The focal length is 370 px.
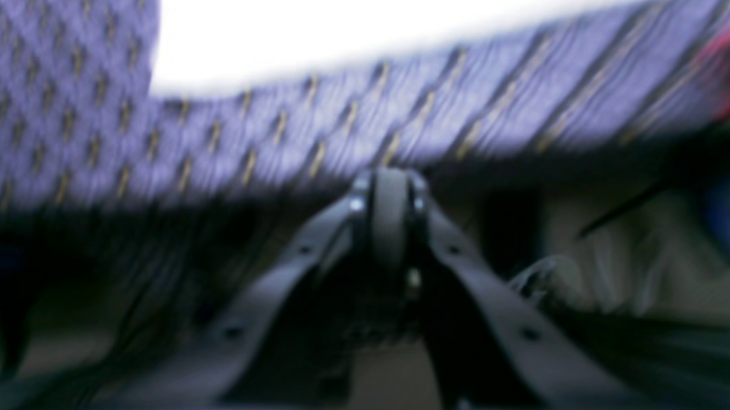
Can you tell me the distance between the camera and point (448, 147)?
0.193m

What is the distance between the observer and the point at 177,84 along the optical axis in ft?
0.742

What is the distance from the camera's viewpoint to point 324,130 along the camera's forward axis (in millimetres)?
204

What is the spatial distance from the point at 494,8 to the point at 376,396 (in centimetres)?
82.9

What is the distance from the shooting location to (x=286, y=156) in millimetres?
207

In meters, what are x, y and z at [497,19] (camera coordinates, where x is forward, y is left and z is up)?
(0.194, -0.070, 0.098)

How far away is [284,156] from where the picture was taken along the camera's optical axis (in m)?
0.207

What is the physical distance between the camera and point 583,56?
0.609 feet

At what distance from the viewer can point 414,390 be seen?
0.805m

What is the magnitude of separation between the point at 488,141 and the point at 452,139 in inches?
0.75

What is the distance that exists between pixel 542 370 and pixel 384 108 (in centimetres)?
16.5

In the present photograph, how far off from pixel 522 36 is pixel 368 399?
83.2 centimetres

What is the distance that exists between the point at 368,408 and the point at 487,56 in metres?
0.833

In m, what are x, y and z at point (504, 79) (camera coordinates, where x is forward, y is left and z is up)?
(0.190, -0.073, 0.065)

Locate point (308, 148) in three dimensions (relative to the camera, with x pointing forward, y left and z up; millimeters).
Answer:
(205, 31, 31)

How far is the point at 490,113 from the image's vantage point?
190mm

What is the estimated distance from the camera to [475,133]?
19.1cm

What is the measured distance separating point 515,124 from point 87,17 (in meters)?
0.279
